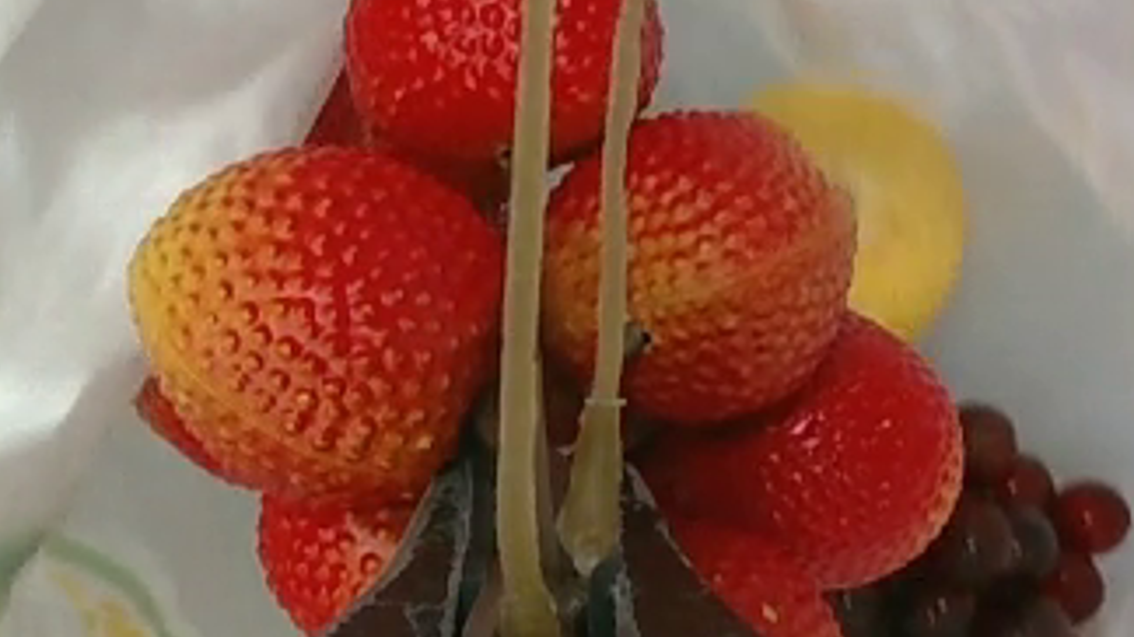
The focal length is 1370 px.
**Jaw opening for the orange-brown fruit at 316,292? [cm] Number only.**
3.5

